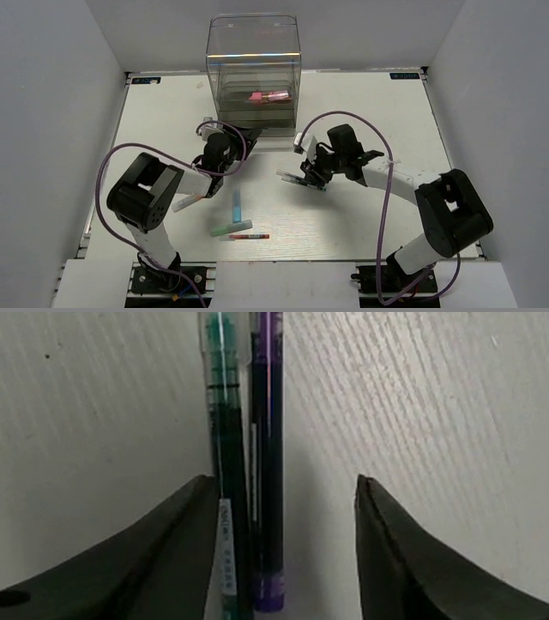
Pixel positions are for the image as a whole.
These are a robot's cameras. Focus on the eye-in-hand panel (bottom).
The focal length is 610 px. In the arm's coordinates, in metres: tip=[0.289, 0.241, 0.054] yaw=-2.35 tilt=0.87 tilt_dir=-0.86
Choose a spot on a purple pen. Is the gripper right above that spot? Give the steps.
Purple pen: pixel (265, 385)
Spot straight below the gripper: (280, 476)
Gap right in the image ≈ -0.005 m
Gap up in the image ≈ 0.028 m
Image right, in the arm's axes = (cos(yaw), sin(yaw)) = (cos(-2.35), sin(-2.35)) = (-0.703, -0.711)
Image up, in the arm's axes = (-sin(yaw), cos(yaw)) = (0.711, -0.703)
Move = gap right × image right + gap up × image up = -0.005 × (-0.703, -0.711) + 0.028 × (0.711, -0.703) = (0.023, -0.016) m
Target = tip + move = (0.289, 0.241) + (0.023, -0.016) = (0.312, 0.225) m
Distance to move = √(0.023² + (-0.016)²) = 0.028 m
Lined up (within 0.02 m)? 0.028 ≥ 0.02, so no
